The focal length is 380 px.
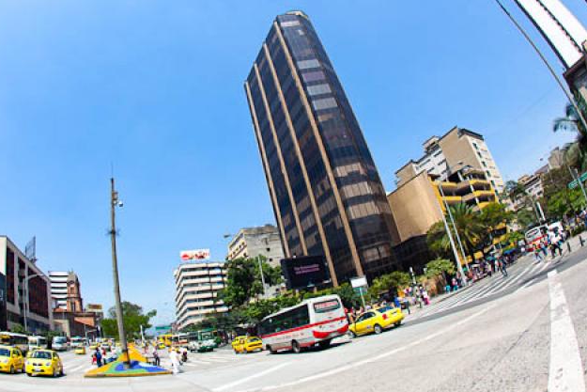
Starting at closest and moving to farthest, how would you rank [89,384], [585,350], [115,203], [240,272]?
[585,350], [89,384], [115,203], [240,272]

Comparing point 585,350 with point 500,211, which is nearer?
point 585,350

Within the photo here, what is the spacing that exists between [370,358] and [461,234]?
4936cm

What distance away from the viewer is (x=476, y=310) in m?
14.3

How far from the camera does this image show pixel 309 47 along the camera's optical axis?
77208 mm

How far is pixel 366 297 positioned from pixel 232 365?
3053cm

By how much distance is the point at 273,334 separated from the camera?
25.2 m

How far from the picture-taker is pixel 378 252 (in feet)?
206

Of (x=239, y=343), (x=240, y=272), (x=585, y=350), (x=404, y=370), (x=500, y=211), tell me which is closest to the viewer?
(x=585, y=350)

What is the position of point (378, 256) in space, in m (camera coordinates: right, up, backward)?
(13.17, -9.35, -62.51)

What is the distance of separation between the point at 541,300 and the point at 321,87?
6720cm

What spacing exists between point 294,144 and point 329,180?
13419 millimetres

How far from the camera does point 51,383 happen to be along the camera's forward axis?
1618 cm

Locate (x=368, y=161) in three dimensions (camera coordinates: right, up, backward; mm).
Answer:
(13434, 6469, -70507)

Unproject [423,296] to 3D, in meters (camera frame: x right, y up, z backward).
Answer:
(12.29, -9.53, -38.48)

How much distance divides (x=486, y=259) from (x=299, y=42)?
53.2m

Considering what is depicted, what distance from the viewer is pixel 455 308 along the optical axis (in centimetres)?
2001

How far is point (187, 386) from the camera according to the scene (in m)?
12.2

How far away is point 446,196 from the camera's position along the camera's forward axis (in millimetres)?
79969

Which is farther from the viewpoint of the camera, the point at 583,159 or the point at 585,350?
the point at 583,159

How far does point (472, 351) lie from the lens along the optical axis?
7.24 m

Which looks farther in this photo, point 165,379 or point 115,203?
point 115,203

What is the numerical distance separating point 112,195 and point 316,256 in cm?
3872
